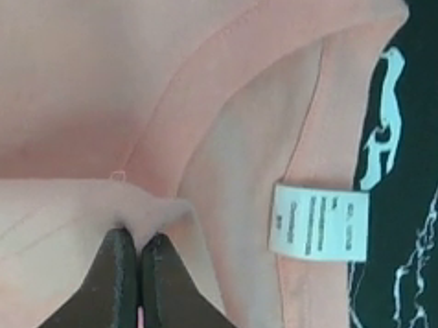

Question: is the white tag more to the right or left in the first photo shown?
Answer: right

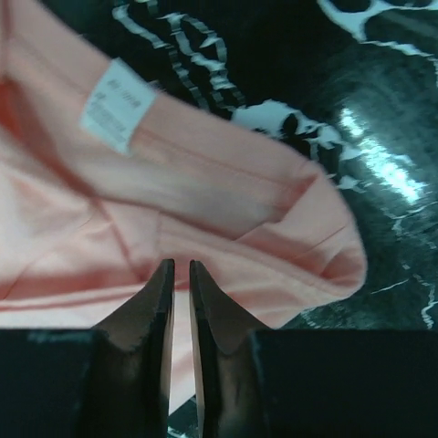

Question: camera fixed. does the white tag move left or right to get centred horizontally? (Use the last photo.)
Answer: right

